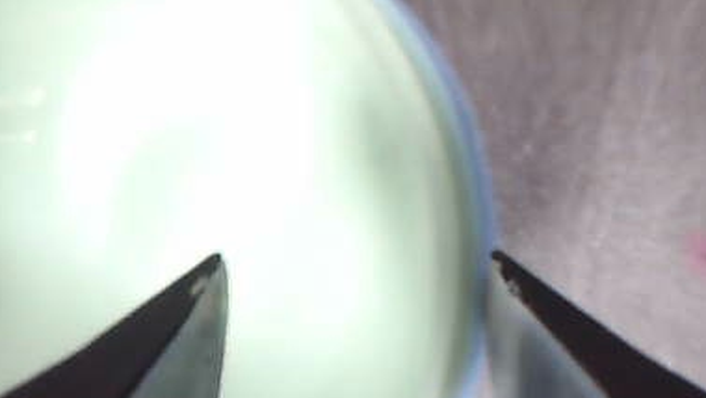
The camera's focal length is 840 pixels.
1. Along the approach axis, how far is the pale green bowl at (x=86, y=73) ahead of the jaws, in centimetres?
~7.8 centimetres
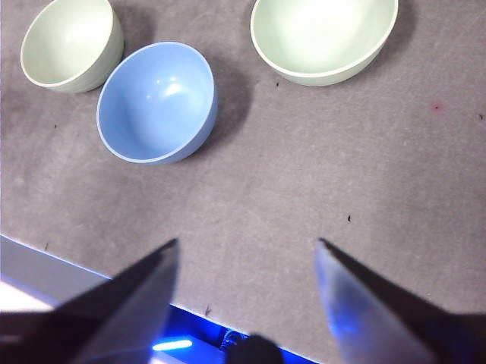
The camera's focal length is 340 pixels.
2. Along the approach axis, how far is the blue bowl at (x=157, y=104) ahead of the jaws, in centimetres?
~30.8 centimetres
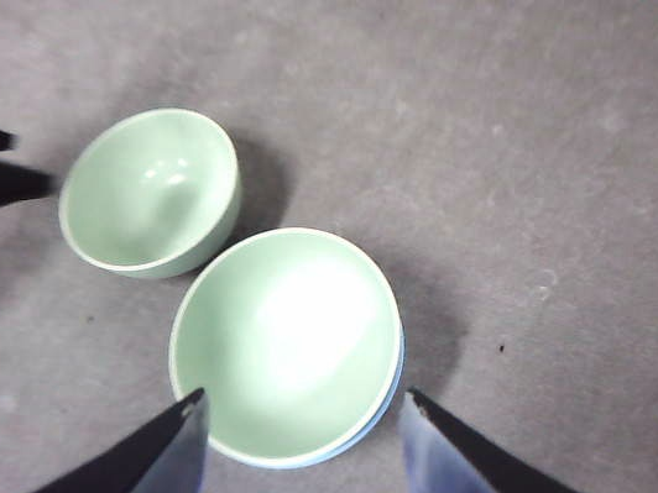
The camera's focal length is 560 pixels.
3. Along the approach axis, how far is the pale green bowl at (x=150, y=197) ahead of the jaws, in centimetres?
~34.6 centimetres
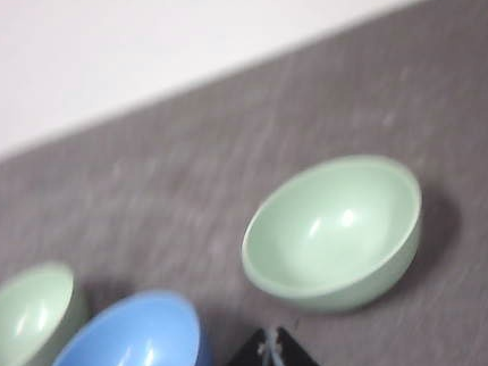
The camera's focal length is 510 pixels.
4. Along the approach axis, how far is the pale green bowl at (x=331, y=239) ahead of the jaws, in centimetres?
~27.1 centimetres
